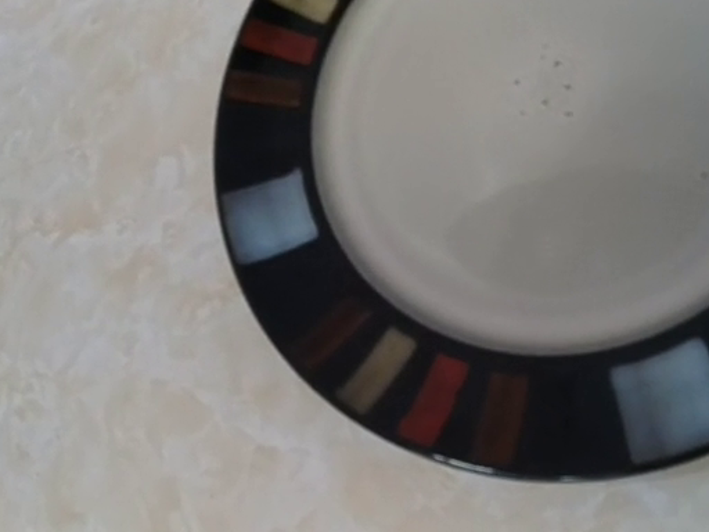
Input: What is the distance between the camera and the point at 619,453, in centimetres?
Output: about 15.9 centimetres
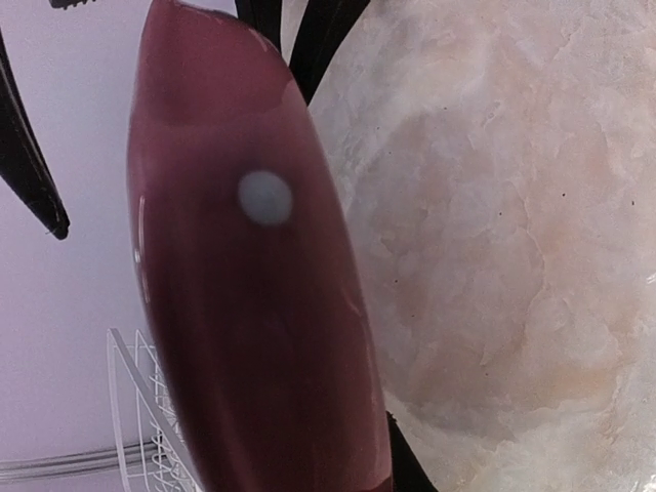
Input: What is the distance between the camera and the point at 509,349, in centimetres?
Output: about 17.6 centimetres
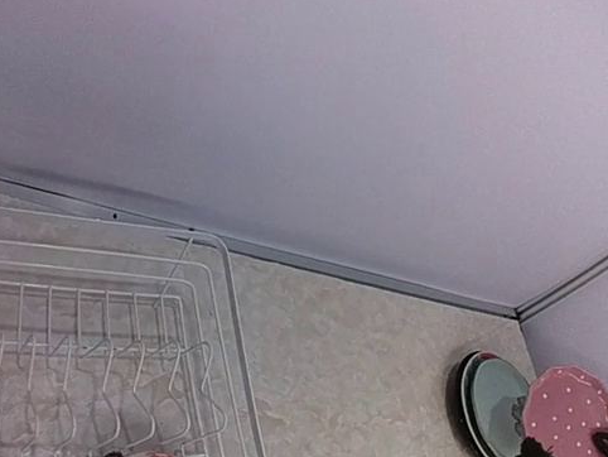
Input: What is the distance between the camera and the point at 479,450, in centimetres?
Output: about 55.9 centimetres
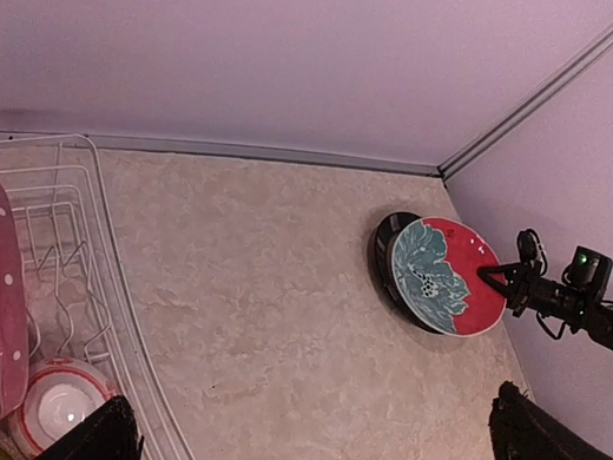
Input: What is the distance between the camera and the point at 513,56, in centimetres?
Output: about 62.7 centimetres
